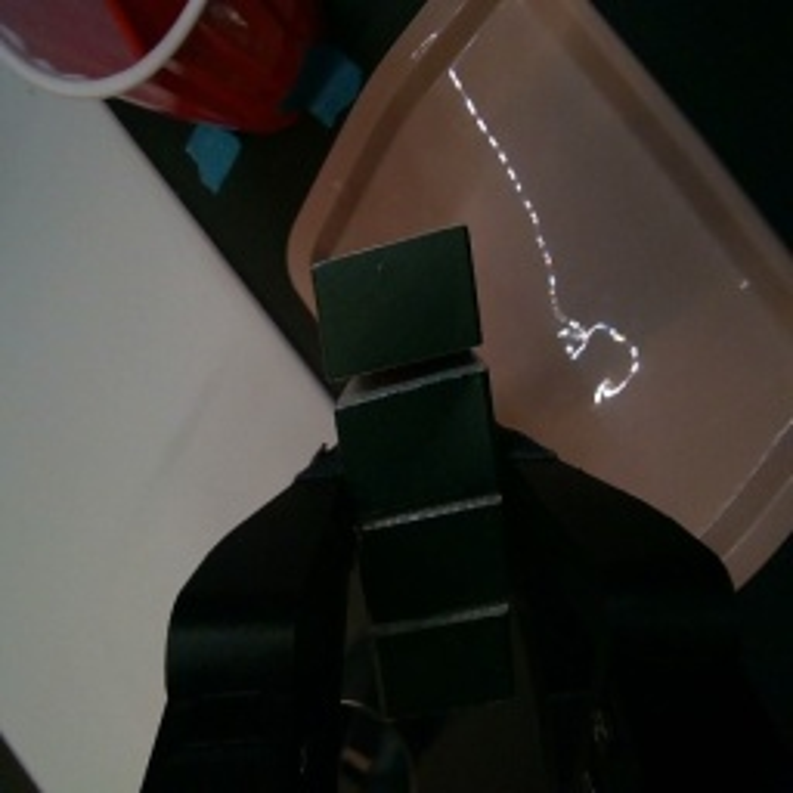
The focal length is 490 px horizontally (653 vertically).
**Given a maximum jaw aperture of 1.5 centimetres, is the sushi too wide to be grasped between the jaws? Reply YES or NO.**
YES

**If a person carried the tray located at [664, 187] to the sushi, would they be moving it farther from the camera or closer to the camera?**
closer

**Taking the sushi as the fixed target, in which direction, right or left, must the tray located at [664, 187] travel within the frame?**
left

